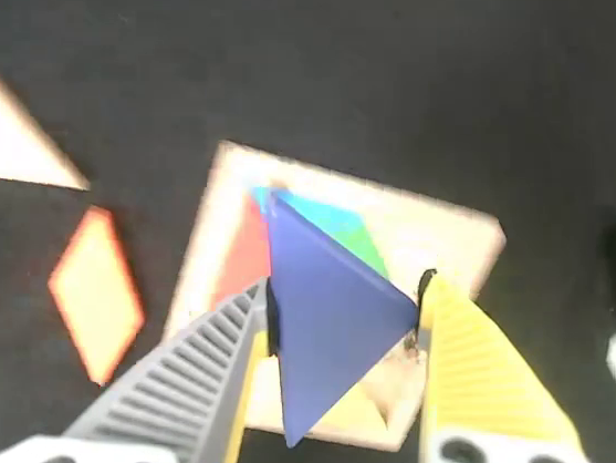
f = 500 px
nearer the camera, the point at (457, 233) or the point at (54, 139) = point at (54, 139)
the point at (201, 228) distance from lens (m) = 0.20
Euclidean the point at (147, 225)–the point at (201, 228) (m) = 0.02
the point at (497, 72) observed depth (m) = 0.19
